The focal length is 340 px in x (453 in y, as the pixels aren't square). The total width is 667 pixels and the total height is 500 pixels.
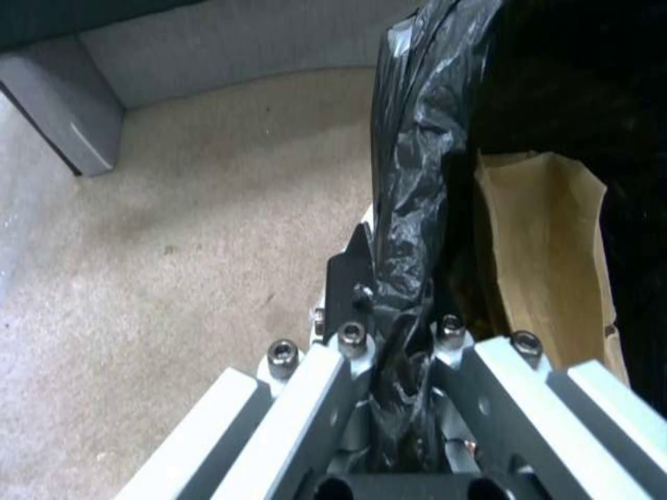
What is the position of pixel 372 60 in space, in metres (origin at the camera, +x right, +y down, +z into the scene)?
(0.071, -0.262, 0.606)

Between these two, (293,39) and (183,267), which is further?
(293,39)

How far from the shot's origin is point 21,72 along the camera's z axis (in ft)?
1.43

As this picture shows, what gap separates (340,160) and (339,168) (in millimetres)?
11

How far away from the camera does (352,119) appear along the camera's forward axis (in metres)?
0.58

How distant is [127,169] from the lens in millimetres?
577

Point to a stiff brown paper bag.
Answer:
(549, 257)

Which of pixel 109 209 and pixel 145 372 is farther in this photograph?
pixel 109 209

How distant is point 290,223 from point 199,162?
195 mm

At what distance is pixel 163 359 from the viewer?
1.452 ft

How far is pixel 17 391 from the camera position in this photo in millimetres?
445

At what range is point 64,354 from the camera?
0.46 metres

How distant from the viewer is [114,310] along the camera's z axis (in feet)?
1.56

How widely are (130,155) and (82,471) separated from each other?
15.04 inches

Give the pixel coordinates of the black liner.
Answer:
(409, 207)

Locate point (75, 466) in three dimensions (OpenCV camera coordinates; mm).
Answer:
(-312, 194, 403)

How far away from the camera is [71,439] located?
16.38 inches

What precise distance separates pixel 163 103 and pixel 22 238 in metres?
0.28

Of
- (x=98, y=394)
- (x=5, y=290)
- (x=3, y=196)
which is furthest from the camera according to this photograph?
(x=3, y=196)
